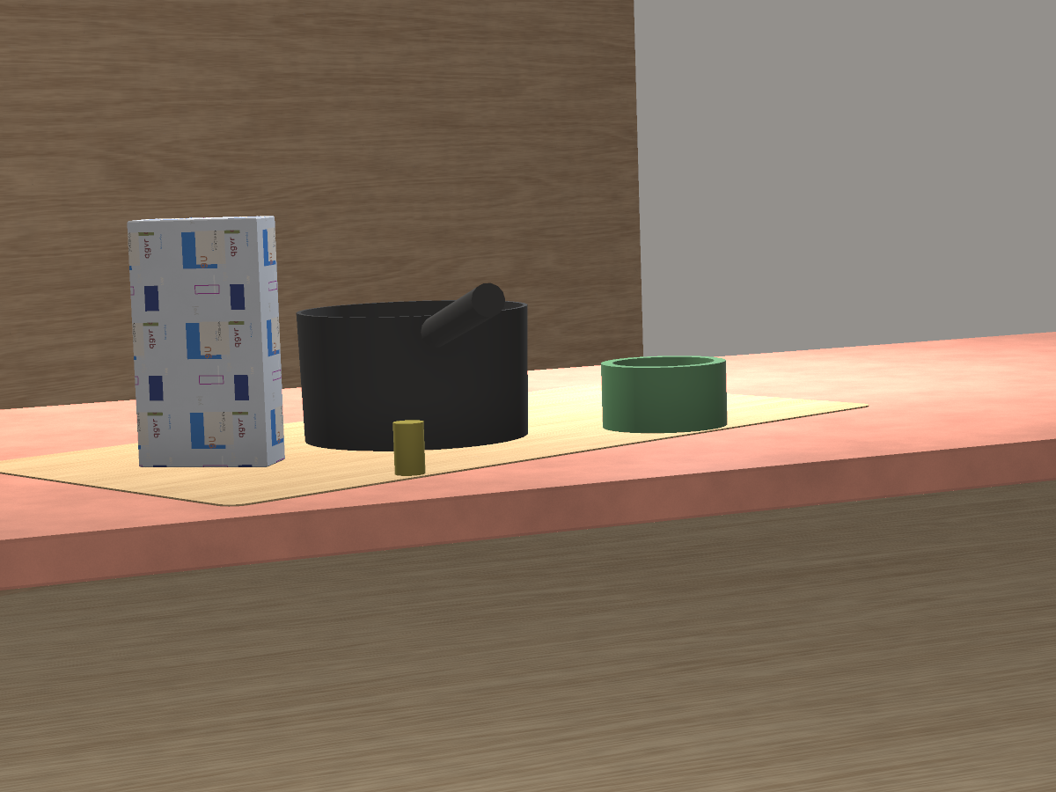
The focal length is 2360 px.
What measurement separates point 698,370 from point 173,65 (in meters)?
4.072

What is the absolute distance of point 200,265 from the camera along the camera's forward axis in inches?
62.79

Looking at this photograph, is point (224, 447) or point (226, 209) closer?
point (224, 447)

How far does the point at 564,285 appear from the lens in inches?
268.00

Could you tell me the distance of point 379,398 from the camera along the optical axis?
1661 millimetres

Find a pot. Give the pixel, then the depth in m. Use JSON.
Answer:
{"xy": [415, 371], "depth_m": 1.656}

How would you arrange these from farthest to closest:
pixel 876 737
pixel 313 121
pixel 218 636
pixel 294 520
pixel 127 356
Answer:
pixel 313 121, pixel 127 356, pixel 218 636, pixel 876 737, pixel 294 520

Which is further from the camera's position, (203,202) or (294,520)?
(203,202)

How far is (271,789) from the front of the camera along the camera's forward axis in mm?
3590

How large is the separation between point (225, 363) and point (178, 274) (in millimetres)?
69

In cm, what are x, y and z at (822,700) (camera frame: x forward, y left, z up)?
(404.3, -50.4, -52.2)

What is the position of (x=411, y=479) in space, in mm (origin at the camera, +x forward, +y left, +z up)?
(1528, 76, -54)

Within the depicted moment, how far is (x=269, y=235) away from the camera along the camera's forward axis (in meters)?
1.609

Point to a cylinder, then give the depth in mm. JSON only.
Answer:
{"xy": [409, 448], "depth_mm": 1534}

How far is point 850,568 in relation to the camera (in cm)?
526.7

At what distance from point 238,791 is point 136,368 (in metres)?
2.075

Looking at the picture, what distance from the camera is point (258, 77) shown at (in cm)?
581.9

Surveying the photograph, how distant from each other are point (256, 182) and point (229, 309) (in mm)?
4286

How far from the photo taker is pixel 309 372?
1.701 metres
